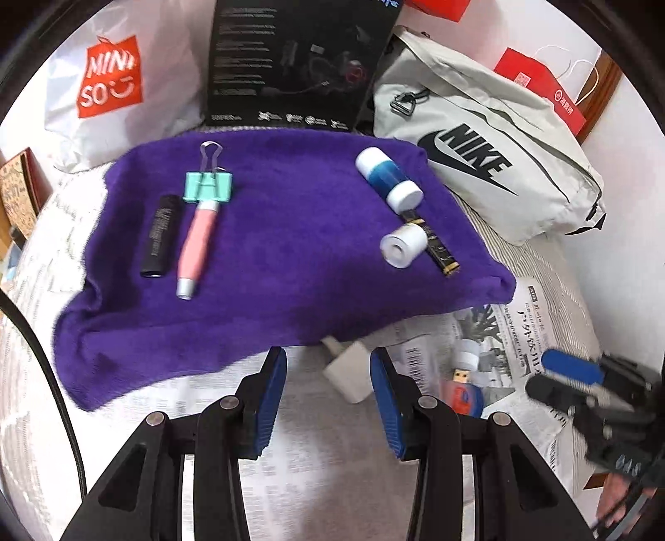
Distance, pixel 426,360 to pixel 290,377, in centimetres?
about 8.6 cm
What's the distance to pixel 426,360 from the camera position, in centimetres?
about 14.3 cm
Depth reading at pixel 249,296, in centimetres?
about 16.9 cm
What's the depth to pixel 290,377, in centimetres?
about 15.5 cm
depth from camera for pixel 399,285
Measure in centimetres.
about 20.4 cm
